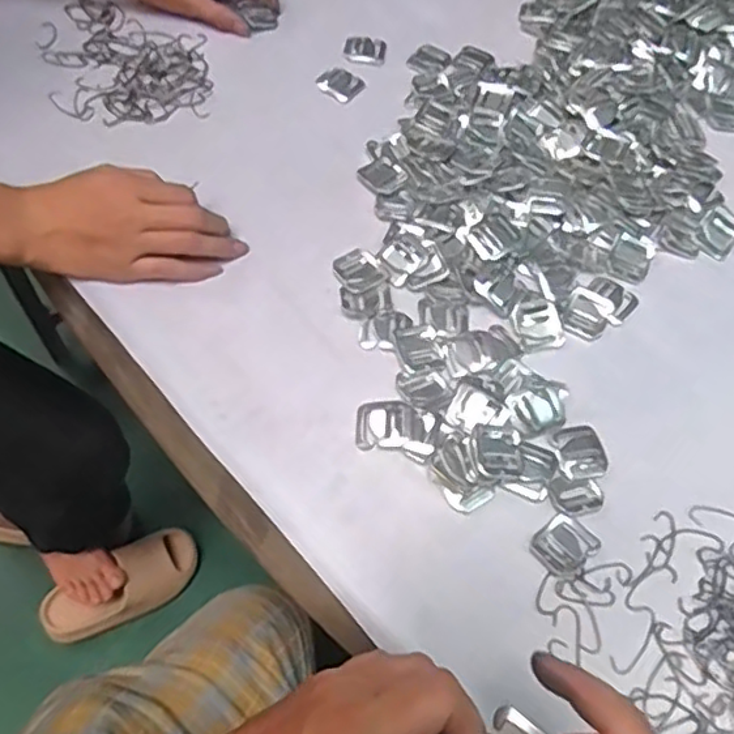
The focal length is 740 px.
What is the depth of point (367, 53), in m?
0.624
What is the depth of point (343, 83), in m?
0.607
